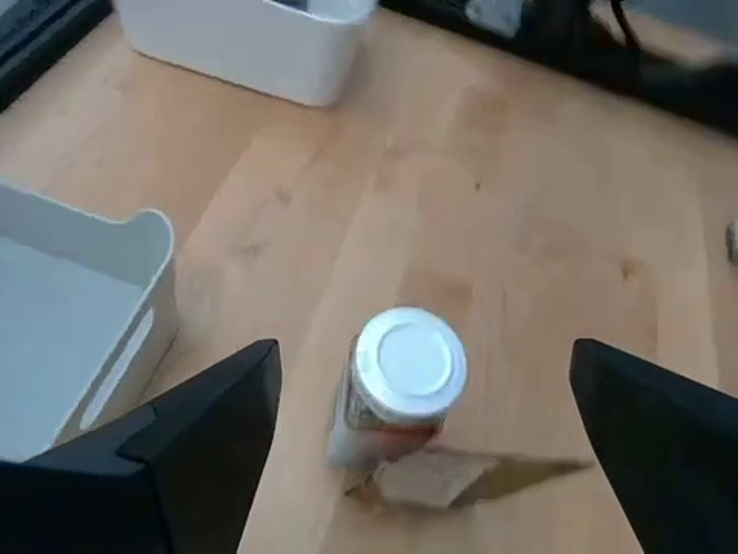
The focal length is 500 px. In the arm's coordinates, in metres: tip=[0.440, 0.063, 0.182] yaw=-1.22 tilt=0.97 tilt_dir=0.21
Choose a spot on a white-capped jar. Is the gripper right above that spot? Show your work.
White-capped jar: pixel (402, 382)
Spot straight below the gripper: (328, 514)
Offset right in the picture ~ 0.012 m
Offset up in the picture ~ 0.027 m
Picture right, in the arm's axes = (cos(yaw), sin(yaw)) = (cos(-1.22), sin(-1.22)) = (0.344, -0.939)
Picture up, in the arm's axes = (-sin(yaw), cos(yaw)) = (0.939, 0.344)
Move = offset right * picture right + offset up * picture up = 0.012 * (0.344, -0.939) + 0.027 * (0.939, 0.344) = (0.029, -0.002) m
Target = tip + move = (0.440, 0.063) + (0.029, -0.002) = (0.469, 0.061) m
Distance to move = sqrt(0.029**2 + (-0.002)**2) = 0.029 m
Lined up (within 0.02 m)? 0.029 >= 0.02, so no
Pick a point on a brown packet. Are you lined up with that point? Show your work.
Brown packet: pixel (443, 477)
Spot straight below the gripper: (328, 514)
Offset right in the picture ~ 0.034 m
Offset up in the picture ~ 0.000 m
Picture right, in the arm's axes = (cos(yaw), sin(yaw)) = (cos(-1.22), sin(-1.22)) = (0.344, -0.939)
Picture up, in the arm's axes = (-sin(yaw), cos(yaw)) = (0.939, 0.344)
Move = offset right * picture right + offset up * picture up = 0.034 * (0.344, -0.939) + 0.000 * (0.939, 0.344) = (0.012, -0.032) m
Target = tip + move = (0.440, 0.063) + (0.012, -0.032) = (0.452, 0.031) m
Distance to move = sqrt(0.012**2 + (-0.032)**2) = 0.034 m
Lined up (within 0.02 m)? 0.034 >= 0.02, so no
